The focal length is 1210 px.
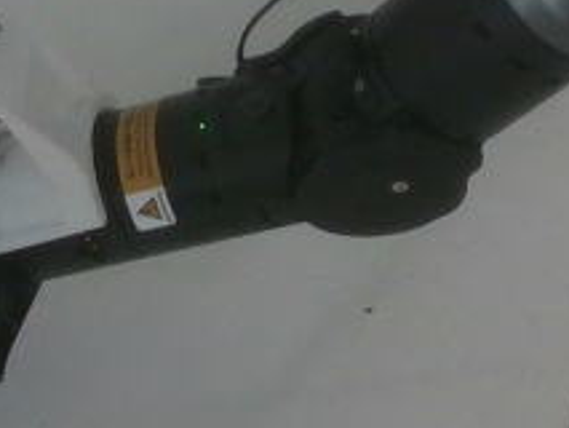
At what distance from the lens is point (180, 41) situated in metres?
0.683

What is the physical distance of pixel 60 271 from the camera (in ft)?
1.426

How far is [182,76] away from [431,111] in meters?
0.300

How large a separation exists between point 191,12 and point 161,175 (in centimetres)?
31.6

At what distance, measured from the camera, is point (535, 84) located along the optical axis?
0.374 metres

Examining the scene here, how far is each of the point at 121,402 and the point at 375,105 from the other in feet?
0.676

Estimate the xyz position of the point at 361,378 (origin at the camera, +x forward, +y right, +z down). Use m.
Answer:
(0.523, 0.033, 0.070)

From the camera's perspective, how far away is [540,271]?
1.820 ft

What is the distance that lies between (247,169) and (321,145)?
2.7cm

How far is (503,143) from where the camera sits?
2.000 feet

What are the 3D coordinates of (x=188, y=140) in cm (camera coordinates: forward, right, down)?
(40.1, -3.2, -2.4)

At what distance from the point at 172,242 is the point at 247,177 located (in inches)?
1.62

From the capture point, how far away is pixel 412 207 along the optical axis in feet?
1.345

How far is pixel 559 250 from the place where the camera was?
0.562m

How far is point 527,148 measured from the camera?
1.987 feet

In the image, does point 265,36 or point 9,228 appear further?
point 265,36

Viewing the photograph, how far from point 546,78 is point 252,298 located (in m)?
0.222

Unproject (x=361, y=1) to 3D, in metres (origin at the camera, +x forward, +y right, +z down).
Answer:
(0.693, 0.044, -0.121)

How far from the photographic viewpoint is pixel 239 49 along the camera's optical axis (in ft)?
2.175
